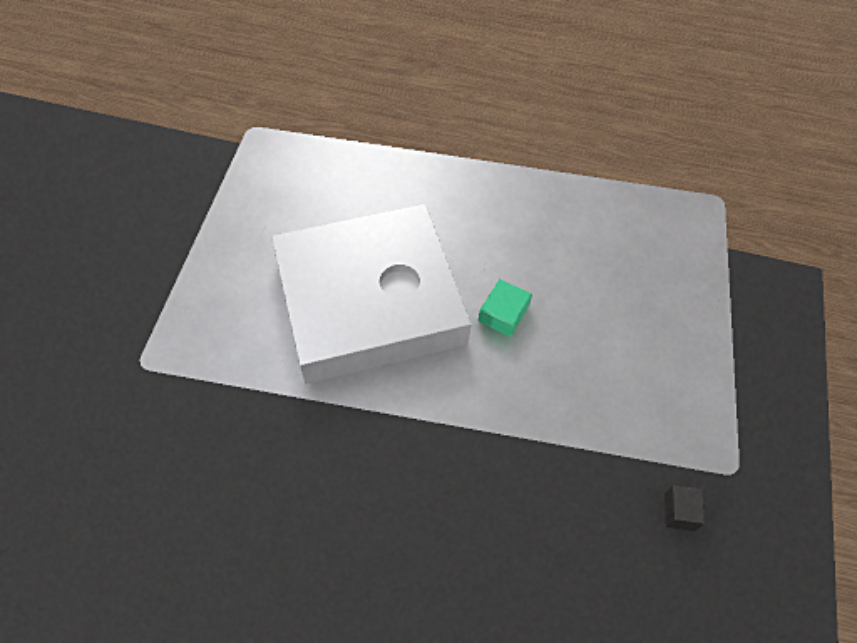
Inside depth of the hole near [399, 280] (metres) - 0.010 m
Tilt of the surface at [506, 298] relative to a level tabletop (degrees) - 0 degrees
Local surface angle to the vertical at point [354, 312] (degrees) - 90 degrees
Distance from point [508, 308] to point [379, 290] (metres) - 0.118 m
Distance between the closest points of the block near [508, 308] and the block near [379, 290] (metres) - 0.016 m
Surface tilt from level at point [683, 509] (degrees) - 2 degrees
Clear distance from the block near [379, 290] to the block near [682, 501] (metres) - 0.209 m
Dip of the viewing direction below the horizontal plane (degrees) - 58 degrees
